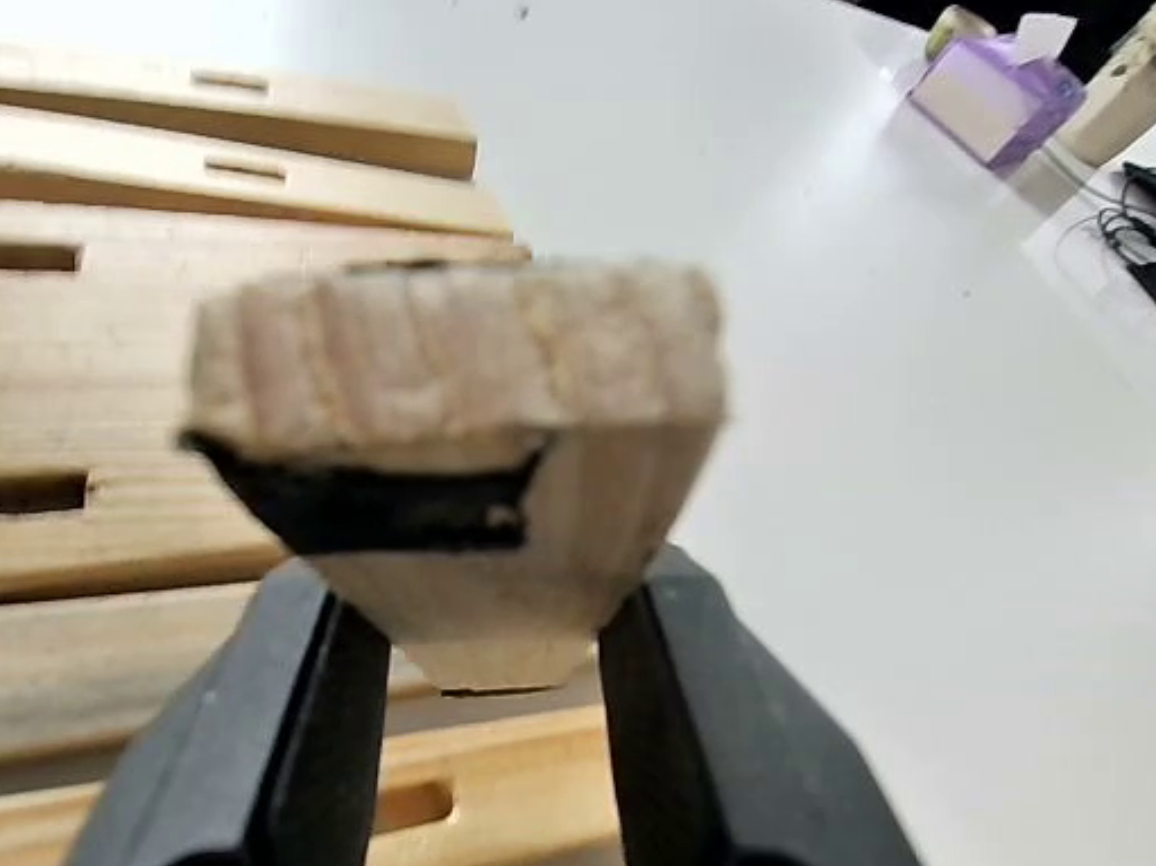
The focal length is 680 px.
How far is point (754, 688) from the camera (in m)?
0.064
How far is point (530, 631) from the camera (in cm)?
8.3
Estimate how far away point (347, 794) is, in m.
0.071
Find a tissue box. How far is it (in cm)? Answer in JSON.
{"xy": [1001, 107], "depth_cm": 54.2}
